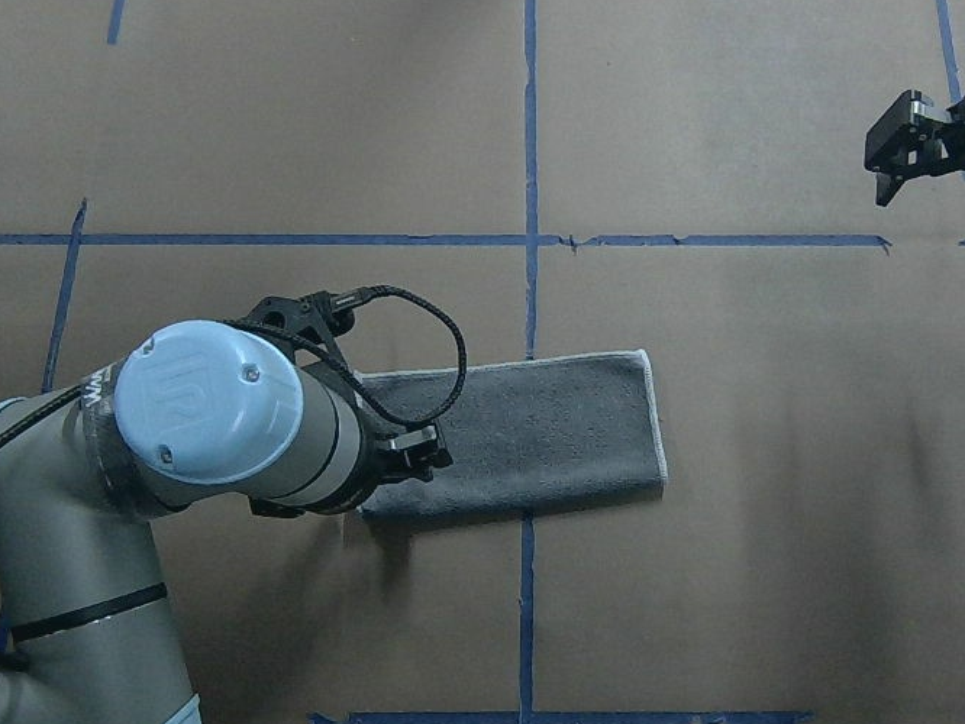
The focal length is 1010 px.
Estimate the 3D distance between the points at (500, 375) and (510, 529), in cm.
12.8
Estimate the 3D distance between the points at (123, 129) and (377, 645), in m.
0.53
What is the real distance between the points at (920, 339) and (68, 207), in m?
0.76
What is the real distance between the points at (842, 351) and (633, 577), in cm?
26.5
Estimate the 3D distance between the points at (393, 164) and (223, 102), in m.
0.17
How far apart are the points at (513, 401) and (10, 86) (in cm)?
56.7
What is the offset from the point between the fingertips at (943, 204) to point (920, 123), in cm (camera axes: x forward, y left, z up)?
-9.6, 5.2, 3.6
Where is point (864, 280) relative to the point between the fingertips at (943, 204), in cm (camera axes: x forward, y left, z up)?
15.3, 1.1, -4.2
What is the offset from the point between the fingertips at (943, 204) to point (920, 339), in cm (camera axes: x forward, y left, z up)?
13.0, -3.0, -9.5
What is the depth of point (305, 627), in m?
0.78
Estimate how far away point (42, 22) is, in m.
0.98
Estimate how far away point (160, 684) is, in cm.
50.7
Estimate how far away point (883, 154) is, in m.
0.67
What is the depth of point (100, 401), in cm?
49.9
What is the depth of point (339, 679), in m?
0.77
